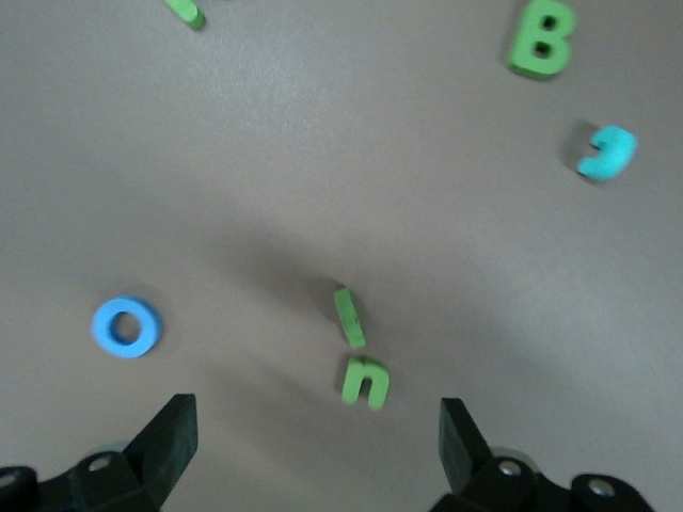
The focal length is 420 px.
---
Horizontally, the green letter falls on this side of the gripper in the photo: right
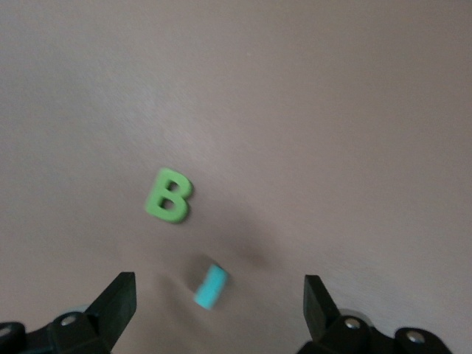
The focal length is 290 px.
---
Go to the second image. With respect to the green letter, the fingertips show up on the right side of the frame.
